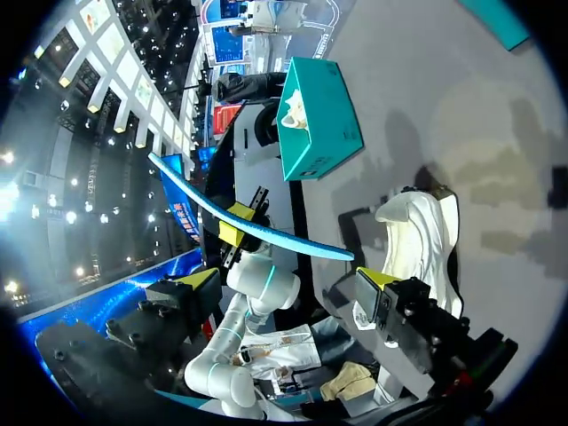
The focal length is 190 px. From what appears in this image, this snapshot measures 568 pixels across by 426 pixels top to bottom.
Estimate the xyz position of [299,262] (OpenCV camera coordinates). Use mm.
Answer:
(166, 840, 2652)

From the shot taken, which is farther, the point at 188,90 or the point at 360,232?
the point at 188,90

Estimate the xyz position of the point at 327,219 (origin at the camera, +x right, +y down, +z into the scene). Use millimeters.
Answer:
(154, 58, 718)

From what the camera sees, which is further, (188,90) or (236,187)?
(188,90)

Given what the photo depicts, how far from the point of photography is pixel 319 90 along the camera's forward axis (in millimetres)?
413

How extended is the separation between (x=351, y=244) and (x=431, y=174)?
1.177ft

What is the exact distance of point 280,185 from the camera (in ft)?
9.132

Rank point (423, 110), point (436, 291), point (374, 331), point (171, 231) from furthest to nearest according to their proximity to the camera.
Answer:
point (171, 231) → point (374, 331) → point (423, 110) → point (436, 291)

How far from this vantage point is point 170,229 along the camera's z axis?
19.239 ft

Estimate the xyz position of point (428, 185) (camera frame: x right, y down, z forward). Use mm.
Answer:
(232, -31, 248)

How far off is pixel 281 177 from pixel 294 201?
0.393 metres

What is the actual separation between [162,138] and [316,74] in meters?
7.293

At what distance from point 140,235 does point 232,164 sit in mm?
4509

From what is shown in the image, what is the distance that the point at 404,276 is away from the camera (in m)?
0.245

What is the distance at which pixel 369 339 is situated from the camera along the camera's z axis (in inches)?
16.65

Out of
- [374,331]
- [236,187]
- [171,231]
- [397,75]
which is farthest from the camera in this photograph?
[171,231]

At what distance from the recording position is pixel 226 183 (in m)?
2.679

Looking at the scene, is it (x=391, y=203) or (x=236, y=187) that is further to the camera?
(x=236, y=187)

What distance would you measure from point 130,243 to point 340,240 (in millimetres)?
6032

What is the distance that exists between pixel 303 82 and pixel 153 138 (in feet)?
23.582

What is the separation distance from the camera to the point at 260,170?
107.48 inches

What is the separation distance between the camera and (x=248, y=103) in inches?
110.41

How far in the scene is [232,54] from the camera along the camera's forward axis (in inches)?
210.15
